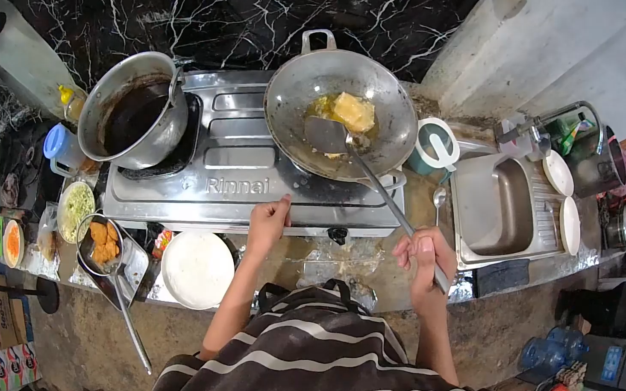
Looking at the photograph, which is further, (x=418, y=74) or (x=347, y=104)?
(x=418, y=74)

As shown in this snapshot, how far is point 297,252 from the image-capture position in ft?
2.03

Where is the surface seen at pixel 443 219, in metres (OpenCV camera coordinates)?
(0.358, 0.061, 0.658)

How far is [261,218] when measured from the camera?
17.93 inches

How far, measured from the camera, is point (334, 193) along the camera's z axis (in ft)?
1.73

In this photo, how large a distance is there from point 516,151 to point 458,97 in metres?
0.36

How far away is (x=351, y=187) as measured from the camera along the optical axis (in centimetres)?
53.4

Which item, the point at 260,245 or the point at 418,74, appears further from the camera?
the point at 418,74

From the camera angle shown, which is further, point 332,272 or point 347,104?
point 332,272

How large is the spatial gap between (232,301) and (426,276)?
1.009 ft

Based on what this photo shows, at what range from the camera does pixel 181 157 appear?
20.53 inches

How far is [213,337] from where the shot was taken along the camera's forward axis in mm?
370

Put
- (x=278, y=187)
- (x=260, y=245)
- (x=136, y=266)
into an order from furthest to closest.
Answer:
(x=136, y=266) → (x=278, y=187) → (x=260, y=245)

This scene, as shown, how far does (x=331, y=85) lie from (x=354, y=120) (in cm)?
10.1

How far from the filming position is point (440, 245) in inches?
10.42

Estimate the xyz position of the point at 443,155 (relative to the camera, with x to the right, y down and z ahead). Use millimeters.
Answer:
(339, -107, 618)

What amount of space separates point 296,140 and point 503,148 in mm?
736

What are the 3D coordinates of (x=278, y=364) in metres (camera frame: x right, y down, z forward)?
(-0.040, 0.200, 0.263)

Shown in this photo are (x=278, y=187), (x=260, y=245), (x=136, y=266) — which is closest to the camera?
(x=260, y=245)

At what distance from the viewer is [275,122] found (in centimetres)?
46.3

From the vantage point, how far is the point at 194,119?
1.772 ft

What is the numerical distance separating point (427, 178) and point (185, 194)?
0.62m

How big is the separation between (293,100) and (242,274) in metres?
0.35
